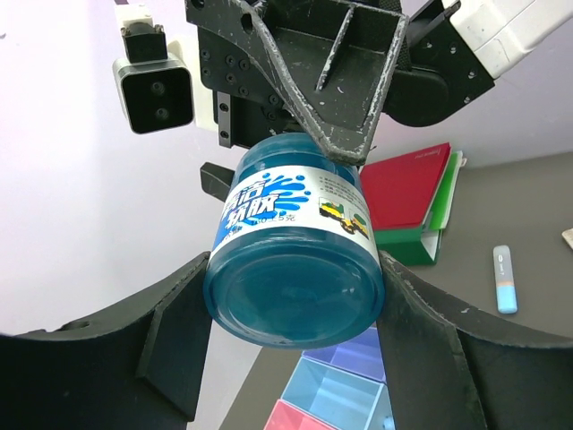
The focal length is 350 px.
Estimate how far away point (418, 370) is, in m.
0.089
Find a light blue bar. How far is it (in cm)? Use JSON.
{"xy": [506, 291], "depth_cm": 48.7}
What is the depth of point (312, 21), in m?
0.144
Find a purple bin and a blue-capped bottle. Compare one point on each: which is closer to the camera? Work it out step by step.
Purple bin: pixel (356, 356), depth ≈ 58.9 cm
Blue-capped bottle: pixel (293, 278), depth ≈ 11.2 cm
Compare the depths: 11.2 < 58.9
Closer to the camera: blue-capped bottle
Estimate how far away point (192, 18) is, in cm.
15.7
